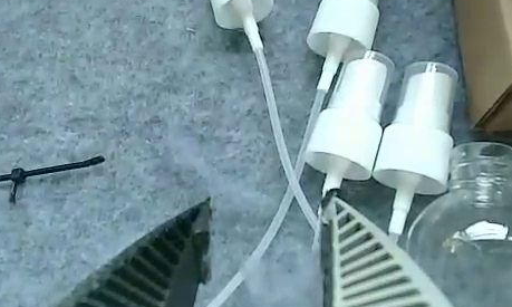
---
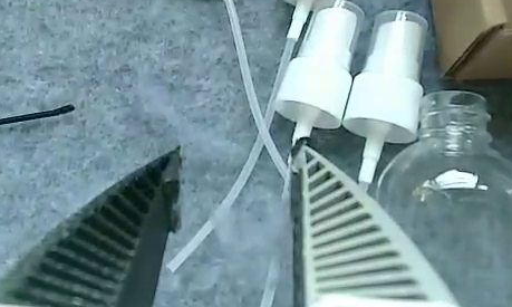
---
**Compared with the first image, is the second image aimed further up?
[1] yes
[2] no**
[2]

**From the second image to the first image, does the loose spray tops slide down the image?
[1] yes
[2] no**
[1]

